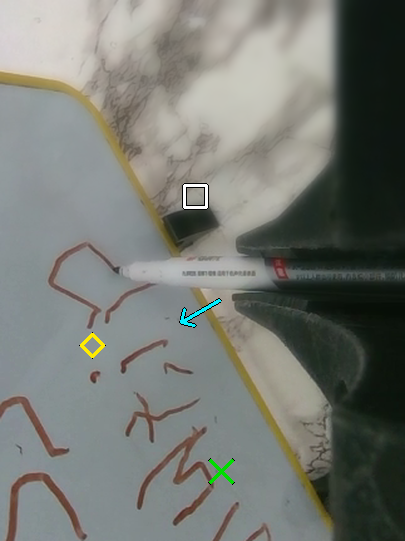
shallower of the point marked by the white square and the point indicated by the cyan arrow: the point indicated by the cyan arrow
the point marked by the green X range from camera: 7.2 inches
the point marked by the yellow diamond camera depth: 6.2 inches
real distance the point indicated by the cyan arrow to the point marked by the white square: 2.8 inches
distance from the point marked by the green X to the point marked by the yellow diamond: 2.7 inches
